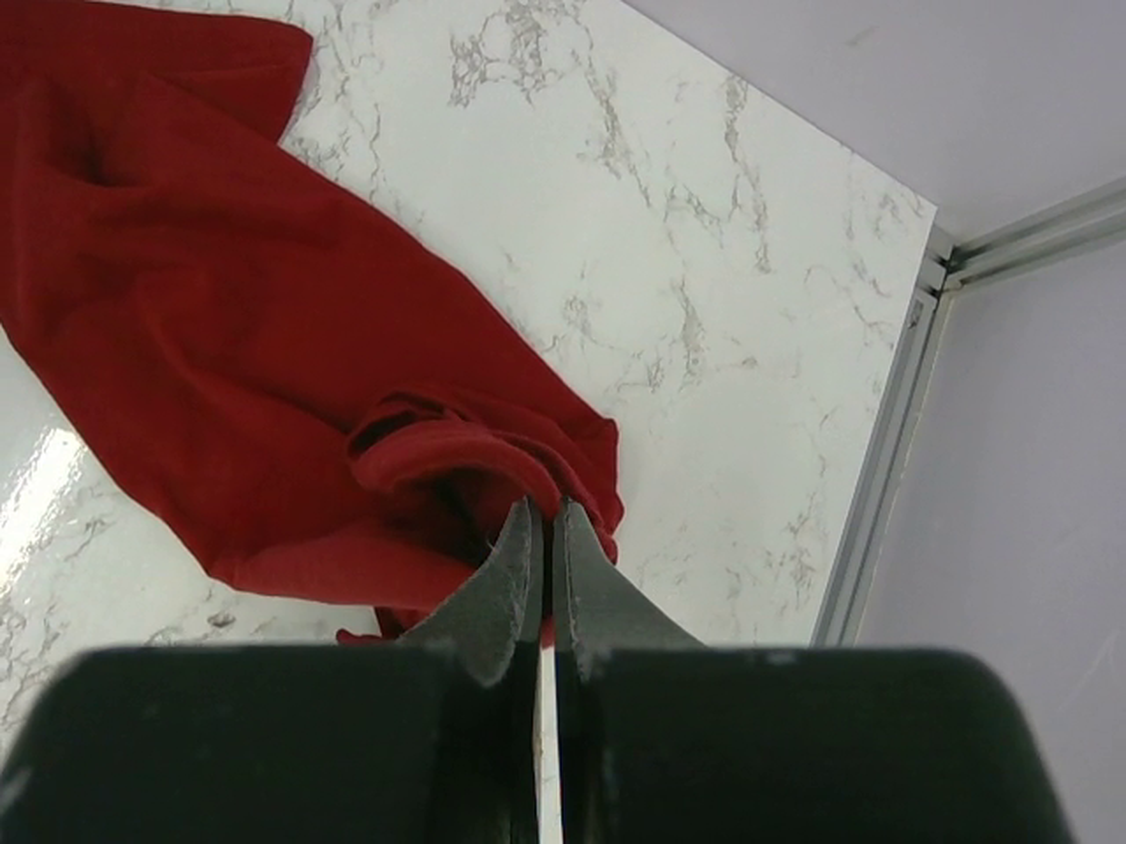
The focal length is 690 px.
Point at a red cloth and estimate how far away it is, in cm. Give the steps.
Location: (278, 373)
Edge pixels: (91, 446), (382, 216)
Size in the image = √((382 − 91)² + (446 − 216)²) = 371 px
Actual size ≈ 19.1 cm
Depth = focal length × actual size ÷ size in the image = 690 × 19.1 ÷ 371 = 35.5 cm
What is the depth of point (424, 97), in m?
0.430
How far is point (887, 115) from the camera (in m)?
0.488
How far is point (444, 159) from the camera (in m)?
0.429
